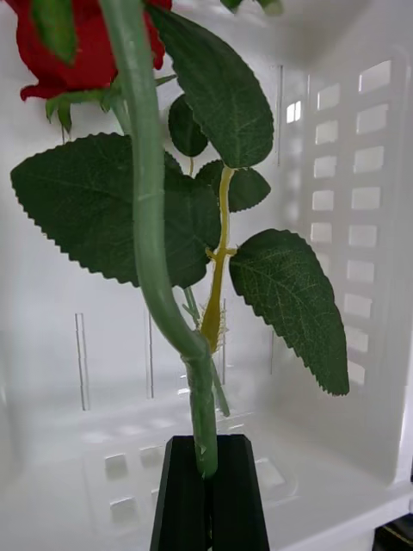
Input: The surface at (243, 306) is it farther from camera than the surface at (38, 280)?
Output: Yes.
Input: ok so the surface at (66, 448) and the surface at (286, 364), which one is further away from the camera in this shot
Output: The surface at (286, 364).
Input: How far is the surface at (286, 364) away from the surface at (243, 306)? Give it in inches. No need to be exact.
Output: 3 inches.
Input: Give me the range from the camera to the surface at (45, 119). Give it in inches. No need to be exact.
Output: 8 inches.
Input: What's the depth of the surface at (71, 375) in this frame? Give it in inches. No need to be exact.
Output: 9 inches.
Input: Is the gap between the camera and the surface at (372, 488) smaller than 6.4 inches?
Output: No.
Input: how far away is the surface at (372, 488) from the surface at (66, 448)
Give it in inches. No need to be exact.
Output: 8 inches.
